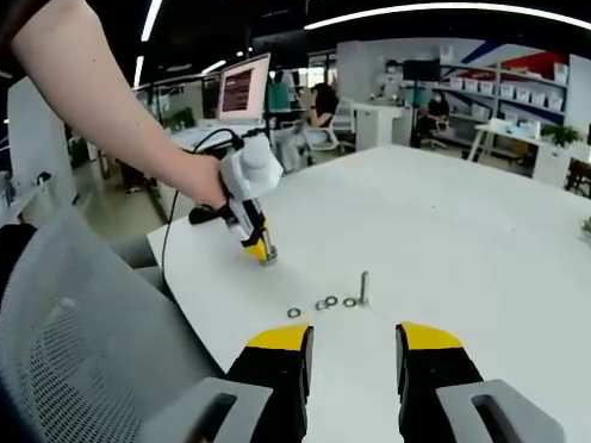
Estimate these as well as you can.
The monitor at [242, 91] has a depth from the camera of 0.819 metres.
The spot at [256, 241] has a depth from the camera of 0.397 metres.
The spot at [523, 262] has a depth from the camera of 0.334 metres.
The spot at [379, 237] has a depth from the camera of 0.482 metres.
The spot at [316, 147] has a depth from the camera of 2.668 metres.
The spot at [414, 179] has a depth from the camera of 0.746 metres.
